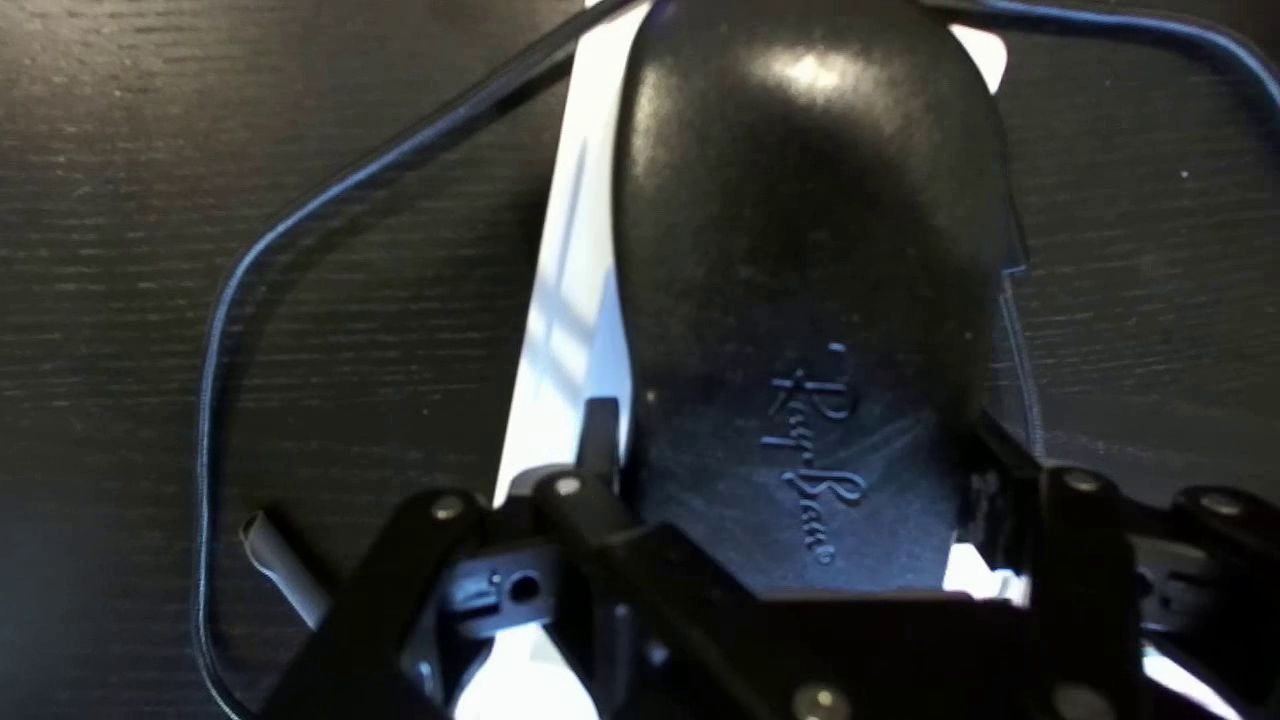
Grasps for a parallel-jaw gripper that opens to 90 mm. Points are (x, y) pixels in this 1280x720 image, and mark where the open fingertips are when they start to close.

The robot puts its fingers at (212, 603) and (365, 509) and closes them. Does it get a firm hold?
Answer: Yes

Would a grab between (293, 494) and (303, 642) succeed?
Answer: No

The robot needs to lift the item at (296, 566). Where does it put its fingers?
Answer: [[247, 584], [331, 533]]

